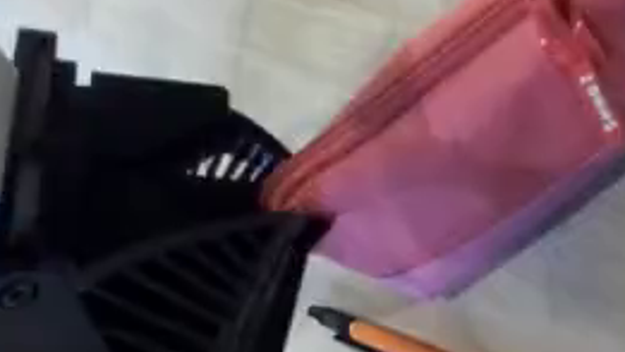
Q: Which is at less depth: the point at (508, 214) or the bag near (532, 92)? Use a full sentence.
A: Of the point at (508, 214) and the bag near (532, 92), the shallower in depth is the bag near (532, 92).
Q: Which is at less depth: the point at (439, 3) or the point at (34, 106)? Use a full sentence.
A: Of the point at (439, 3) and the point at (34, 106), the shallower in depth is the point at (34, 106).
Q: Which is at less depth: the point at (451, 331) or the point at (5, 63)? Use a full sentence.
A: Of the point at (451, 331) and the point at (5, 63), the shallower in depth is the point at (5, 63).
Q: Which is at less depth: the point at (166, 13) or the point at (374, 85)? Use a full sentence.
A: Of the point at (166, 13) and the point at (374, 85), the shallower in depth is the point at (374, 85).
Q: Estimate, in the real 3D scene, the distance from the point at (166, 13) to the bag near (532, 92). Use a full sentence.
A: A straight line from the point at (166, 13) to the bag near (532, 92) would be 35.7 centimeters long.
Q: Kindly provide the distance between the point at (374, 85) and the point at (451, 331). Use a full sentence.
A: The distance of the point at (374, 85) from the point at (451, 331) is about 13.7 centimeters.
